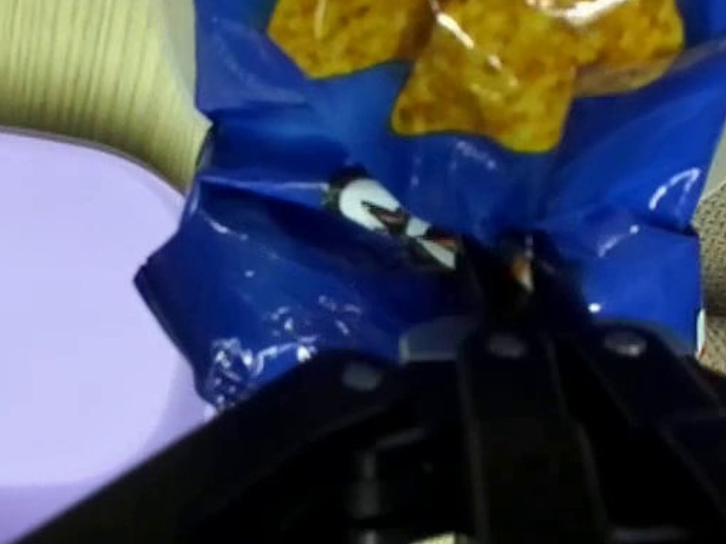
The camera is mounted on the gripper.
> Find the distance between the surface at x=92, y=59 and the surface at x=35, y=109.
around 1.1 in
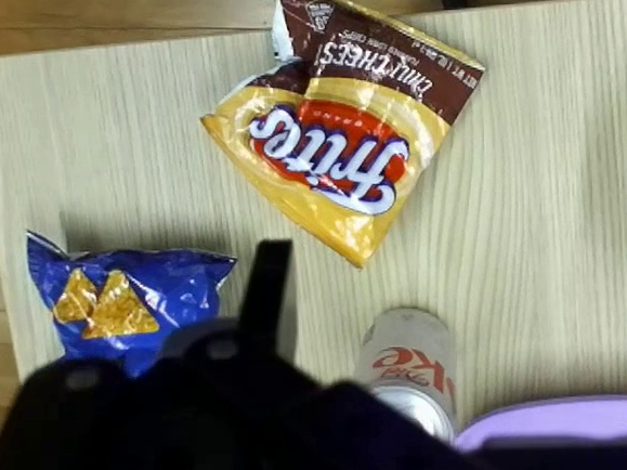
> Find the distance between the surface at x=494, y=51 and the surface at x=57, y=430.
around 14.9 in
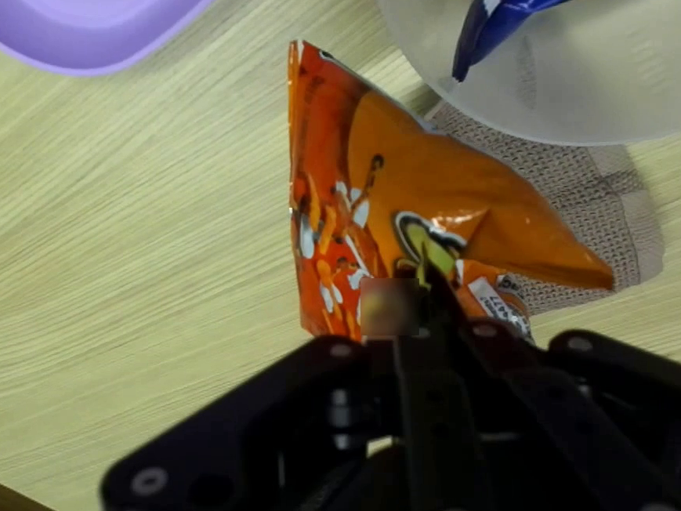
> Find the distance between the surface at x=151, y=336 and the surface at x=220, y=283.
around 3.9 in
